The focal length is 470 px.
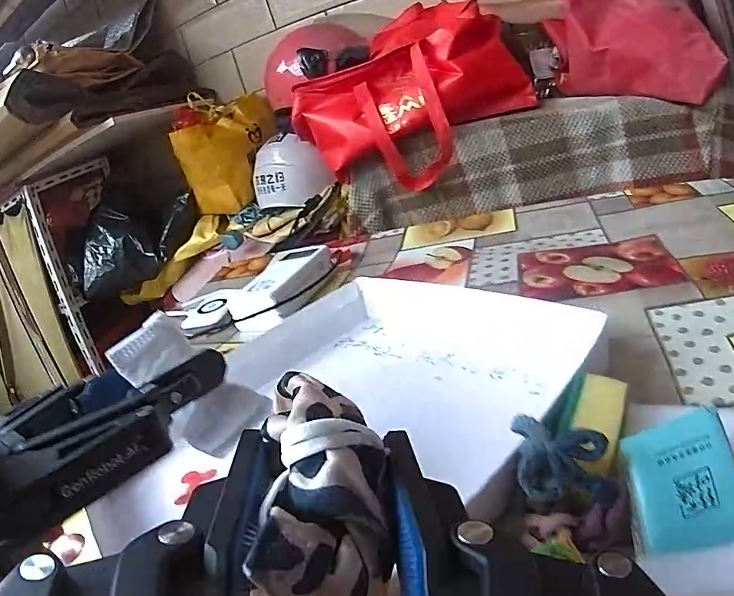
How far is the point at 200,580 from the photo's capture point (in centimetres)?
6.7

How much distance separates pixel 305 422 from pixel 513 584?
0.06 meters

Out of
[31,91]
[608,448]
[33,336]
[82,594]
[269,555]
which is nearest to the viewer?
[82,594]

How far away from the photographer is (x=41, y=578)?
0.05 metres

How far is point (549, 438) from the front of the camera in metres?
0.17

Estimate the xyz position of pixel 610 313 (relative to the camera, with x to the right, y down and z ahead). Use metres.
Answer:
(0.194, 0.010, 0.340)

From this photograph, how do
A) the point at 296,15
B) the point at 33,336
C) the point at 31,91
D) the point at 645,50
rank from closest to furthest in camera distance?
the point at 645,50 → the point at 31,91 → the point at 33,336 → the point at 296,15

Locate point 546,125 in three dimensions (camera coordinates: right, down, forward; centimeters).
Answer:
(28.3, -27.0, 66.6)

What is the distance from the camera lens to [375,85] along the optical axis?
0.74 metres

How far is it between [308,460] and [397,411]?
8.71 inches

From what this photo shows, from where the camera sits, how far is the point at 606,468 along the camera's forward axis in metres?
0.17

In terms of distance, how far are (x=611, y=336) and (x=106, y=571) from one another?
340mm

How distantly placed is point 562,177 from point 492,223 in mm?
196

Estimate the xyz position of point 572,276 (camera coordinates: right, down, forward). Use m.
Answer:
(0.193, -0.021, 0.412)

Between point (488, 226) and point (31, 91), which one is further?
point (31, 91)

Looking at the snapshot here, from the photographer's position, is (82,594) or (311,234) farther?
(311,234)

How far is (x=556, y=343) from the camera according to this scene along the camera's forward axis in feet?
0.99

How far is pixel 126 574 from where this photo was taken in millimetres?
58

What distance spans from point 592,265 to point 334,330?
0.844 ft

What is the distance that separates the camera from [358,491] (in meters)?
0.09

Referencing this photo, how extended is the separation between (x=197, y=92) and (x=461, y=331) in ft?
3.36

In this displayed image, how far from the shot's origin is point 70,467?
0.12 m

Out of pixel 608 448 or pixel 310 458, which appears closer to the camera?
pixel 310 458
